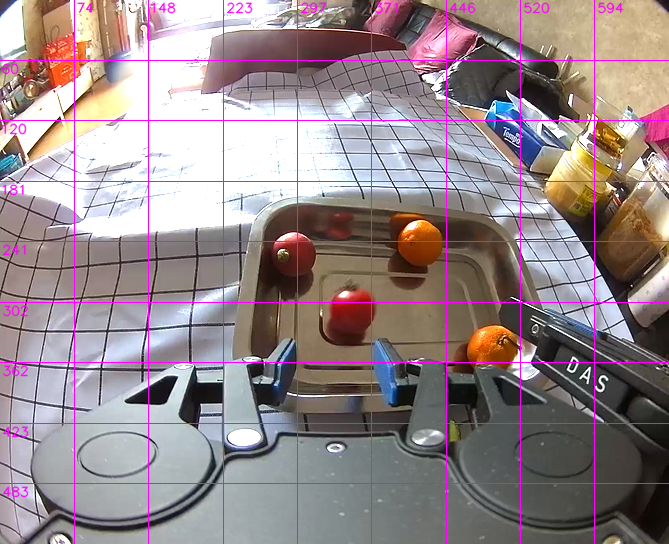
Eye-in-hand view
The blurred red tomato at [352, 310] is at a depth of 21.5 cm.
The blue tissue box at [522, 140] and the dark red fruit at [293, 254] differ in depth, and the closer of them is the dark red fruit.
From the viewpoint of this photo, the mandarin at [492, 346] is 21.0 cm away.
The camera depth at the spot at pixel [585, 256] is 32.8 cm.
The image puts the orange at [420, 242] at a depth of 26.0 cm.
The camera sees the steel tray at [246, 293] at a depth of 20.9 cm.
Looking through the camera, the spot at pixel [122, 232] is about 24.5 cm away.
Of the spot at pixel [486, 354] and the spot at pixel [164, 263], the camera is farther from the spot at pixel [164, 263].
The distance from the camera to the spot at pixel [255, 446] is 5.7 cm.
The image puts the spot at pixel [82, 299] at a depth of 21.5 cm.
